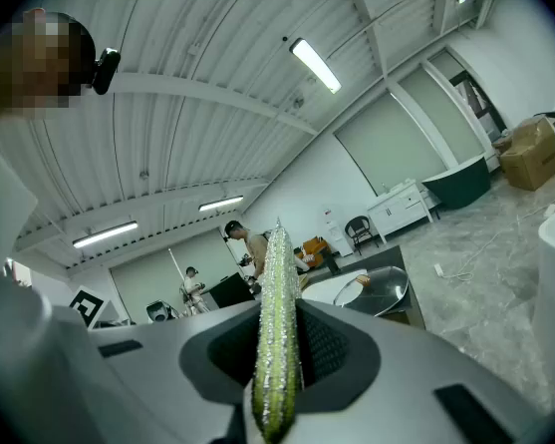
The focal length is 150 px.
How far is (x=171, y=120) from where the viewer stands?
1356mm

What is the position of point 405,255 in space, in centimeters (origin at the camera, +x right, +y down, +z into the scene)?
(183.2, 48.1, 171.7)

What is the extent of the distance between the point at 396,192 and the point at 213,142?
320.4cm

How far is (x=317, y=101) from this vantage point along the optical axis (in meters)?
2.335

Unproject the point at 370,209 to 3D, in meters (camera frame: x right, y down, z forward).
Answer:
(1.781, -0.259, 2.591)

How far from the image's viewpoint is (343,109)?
257.4 cm

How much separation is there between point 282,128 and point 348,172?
1.744 metres

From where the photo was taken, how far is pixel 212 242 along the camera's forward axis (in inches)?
183.46

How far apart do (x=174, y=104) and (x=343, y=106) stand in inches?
120.18

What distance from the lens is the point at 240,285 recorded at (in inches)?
55.71

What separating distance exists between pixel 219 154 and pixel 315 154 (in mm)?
2291

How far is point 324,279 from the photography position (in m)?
0.905

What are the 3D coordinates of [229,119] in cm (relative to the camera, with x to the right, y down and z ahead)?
(-69.1, -146.8, 186.7)

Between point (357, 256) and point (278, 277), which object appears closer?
point (278, 277)

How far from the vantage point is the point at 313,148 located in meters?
3.498

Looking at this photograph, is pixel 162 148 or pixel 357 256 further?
pixel 357 256

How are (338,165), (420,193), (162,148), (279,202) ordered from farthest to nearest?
(279,202) > (338,165) > (420,193) > (162,148)

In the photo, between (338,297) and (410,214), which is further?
(410,214)

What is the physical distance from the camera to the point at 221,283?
4.300ft

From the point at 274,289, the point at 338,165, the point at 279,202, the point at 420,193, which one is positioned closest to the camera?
the point at 274,289

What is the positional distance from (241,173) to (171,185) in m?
1.591

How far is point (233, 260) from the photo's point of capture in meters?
4.788

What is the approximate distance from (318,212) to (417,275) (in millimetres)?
2763
